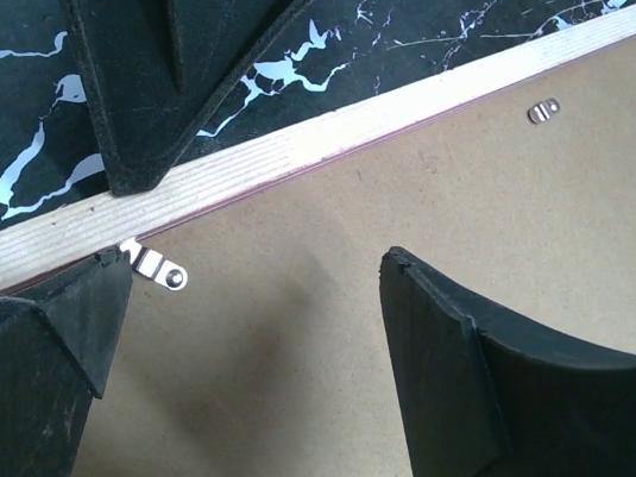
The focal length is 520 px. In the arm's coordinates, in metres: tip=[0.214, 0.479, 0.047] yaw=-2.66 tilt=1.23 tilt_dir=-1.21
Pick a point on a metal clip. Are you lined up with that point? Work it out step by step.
Metal clip: at (148, 262)
Going straight down, the gripper lands at: (233, 269)
Gap right in the image: about -0.027 m
Gap up in the image: about 0.000 m
Image right, in the arm's axes = (cos(yaw), sin(yaw)) = (cos(-2.66), sin(-2.66)) = (-0.886, -0.463)
Image up, in the arm's axes = (-sin(yaw), cos(yaw)) = (0.463, -0.886)
Move = gap right * image right + gap up * image up = -0.027 * (-0.886, -0.463) + 0.000 * (0.463, -0.886) = (0.024, 0.013) m
New position = tip + move = (0.214, 0.479) + (0.024, 0.013) = (0.238, 0.492) m
Length of the move = sqrt(0.024^2 + 0.013^2) = 0.027 m
Lined up (within 0.02 m)? 0.027 >= 0.02, so no
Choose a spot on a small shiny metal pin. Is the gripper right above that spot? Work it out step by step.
Small shiny metal pin: at (543, 111)
Going straight down, the gripper lands at: (233, 269)
Gap right in the image: about 0.145 m
Gap up in the image: about 0.081 m
Image right, in the arm's axes = (cos(yaw), sin(yaw)) = (cos(-2.66), sin(-2.66)) = (-0.886, -0.463)
Image up, in the arm's axes = (-sin(yaw), cos(yaw)) = (0.463, -0.886)
Move = gap right * image right + gap up * image up = 0.145 * (-0.886, -0.463) + 0.081 * (0.463, -0.886) = (-0.091, -0.139) m
New position = tip + move = (0.214, 0.479) + (-0.091, -0.139) = (0.123, 0.340) m
Length of the move = sqrt((-0.091)^2 + (-0.139)^2) = 0.166 m
Lined up (within 0.02 m)? 0.166 >= 0.02, so no
